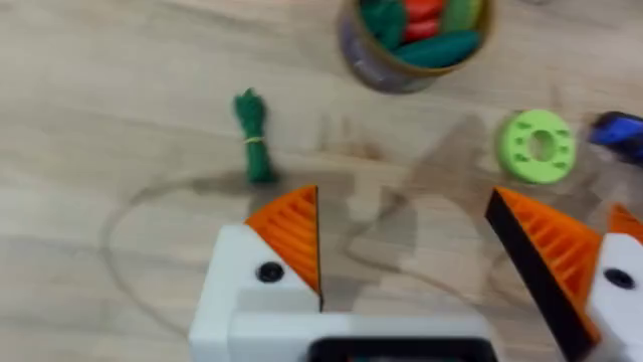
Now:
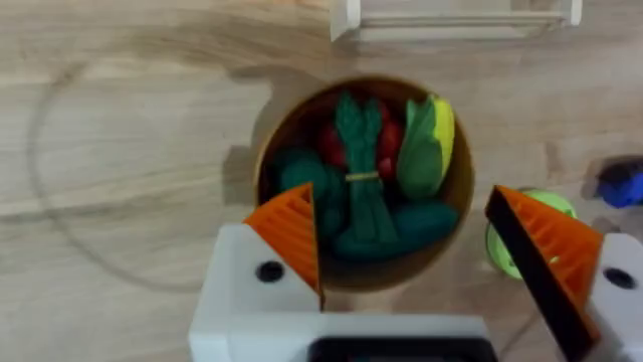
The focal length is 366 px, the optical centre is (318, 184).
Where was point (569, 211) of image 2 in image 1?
[566, 133]
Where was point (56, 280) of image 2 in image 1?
[184, 52]
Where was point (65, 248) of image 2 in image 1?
[199, 33]
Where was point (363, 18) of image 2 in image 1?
out of view
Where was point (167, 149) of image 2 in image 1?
out of view
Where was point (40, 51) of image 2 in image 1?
out of view
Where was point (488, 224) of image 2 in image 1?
[500, 128]
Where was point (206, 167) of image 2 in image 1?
[308, 13]
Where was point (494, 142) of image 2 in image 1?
[512, 68]
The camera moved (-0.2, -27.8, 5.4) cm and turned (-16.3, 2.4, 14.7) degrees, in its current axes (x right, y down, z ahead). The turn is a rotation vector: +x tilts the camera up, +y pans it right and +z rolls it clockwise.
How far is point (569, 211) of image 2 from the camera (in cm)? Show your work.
Same point in image 1: (566, 133)
Lens distortion: small
Corrected for the turn = (566, 133) rotated by (16.3, -2.4, -14.7) degrees = (534, -44)
Disparity in y = -44 - 211 = -255 px
Pixels from centre = -44 - 184 = -228 px
Depth = (focal length · move down - pixels from centre · move ahead) / disparity = (366 · (-27.8) - (-228) · 5.4) / (-255) = (-10174.8 - (-1231.2)) / (-255) = -8943.6 / (-255) = 35.1 cm
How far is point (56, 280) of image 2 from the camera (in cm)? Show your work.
Same point in image 1: (184, 52)
Lens distortion: small
Corrected for the turn = (184, 52) rotated by (16.3, -2.4, -14.7) degrees = (96, -35)
Disparity in y = -35 - 280 = -315 px
Pixels from centre = -35 - 184 = -219 px
Depth = (focal length · move down - pixels from centre · move ahead) / disparity = (366 · (-27.8) - (-219) · 5.4) / (-315) = (-10174.8 - (-1182.6)) / (-315) = -8992.2 / (-315) = 28.5 cm
